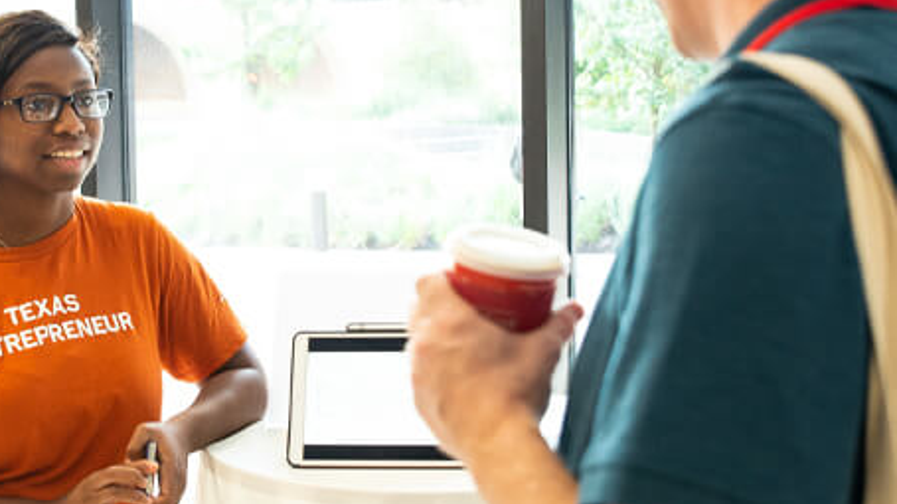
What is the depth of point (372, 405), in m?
1.930
